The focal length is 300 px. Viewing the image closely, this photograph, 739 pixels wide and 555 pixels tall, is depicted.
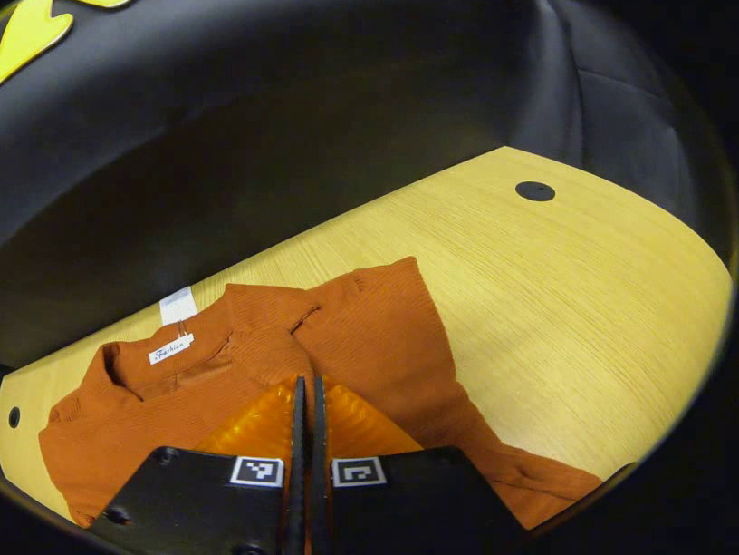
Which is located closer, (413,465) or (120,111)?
(413,465)

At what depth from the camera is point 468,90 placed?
0.993 feet

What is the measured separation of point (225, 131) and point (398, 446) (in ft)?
0.875

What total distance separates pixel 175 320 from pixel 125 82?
27.1 centimetres

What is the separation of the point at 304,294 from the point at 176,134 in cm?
19.1

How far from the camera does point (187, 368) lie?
20.5 centimetres

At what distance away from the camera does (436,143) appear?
13.45 inches

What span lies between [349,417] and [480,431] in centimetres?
8.8

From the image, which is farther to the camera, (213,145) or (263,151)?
(263,151)

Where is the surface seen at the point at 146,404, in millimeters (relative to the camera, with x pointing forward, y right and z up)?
(169, -181, -128)

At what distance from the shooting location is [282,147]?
0.239m

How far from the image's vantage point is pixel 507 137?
16.60 inches

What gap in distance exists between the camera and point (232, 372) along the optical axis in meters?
0.197

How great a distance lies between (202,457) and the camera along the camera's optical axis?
0.059 meters

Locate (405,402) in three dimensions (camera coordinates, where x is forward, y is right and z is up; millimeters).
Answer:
(158, 24, -84)

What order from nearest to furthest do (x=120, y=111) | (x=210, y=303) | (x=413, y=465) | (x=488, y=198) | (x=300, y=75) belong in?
(x=413, y=465) → (x=120, y=111) → (x=300, y=75) → (x=210, y=303) → (x=488, y=198)

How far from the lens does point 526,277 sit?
22.0 centimetres

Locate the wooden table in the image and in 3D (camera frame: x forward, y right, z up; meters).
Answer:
[555,296], at (0.198, 0.151, -0.018)
